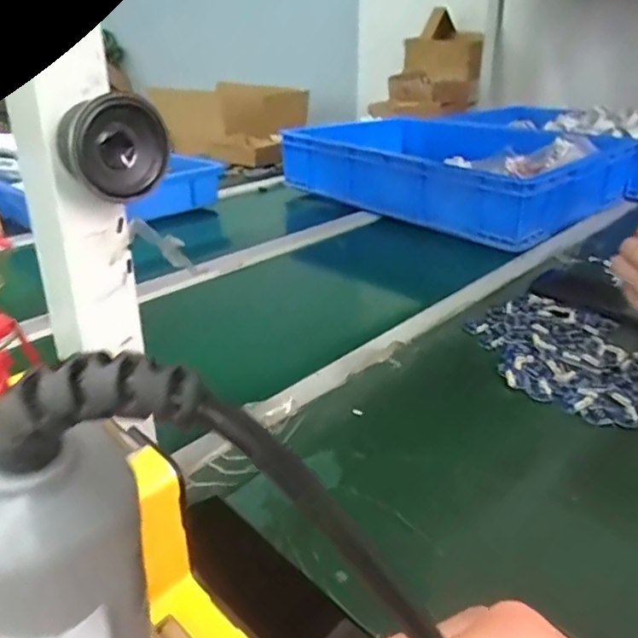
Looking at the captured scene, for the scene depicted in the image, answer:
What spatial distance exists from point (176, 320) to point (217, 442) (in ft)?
3.306

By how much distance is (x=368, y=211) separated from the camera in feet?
3.687

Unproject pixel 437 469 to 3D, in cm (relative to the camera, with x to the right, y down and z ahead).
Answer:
(9.7, 12.3, 48.0)

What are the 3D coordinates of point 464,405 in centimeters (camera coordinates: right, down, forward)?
(13.5, 8.0, 54.4)

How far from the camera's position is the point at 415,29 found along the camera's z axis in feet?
7.919

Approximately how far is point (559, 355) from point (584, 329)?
0.242 feet

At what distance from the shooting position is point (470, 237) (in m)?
0.976

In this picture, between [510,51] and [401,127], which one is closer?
[401,127]

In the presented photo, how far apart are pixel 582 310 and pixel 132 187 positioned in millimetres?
577

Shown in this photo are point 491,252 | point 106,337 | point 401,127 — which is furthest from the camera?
point 401,127

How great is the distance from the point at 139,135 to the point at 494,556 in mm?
394

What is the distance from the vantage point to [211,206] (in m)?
1.142

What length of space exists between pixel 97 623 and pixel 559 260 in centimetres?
85.1

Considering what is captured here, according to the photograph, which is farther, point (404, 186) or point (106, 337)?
point (404, 186)

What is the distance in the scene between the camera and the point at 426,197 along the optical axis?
0.996 metres

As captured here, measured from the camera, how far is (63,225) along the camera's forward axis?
0.317 m

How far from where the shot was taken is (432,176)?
0.976 m

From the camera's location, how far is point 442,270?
1085mm

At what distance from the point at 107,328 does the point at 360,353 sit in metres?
0.288

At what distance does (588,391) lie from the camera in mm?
552

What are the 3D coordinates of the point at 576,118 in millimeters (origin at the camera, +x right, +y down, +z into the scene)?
(653, -508, 1472)

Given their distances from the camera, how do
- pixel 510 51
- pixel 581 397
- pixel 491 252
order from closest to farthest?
pixel 581 397 < pixel 491 252 < pixel 510 51

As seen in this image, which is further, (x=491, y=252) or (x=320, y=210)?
(x=320, y=210)
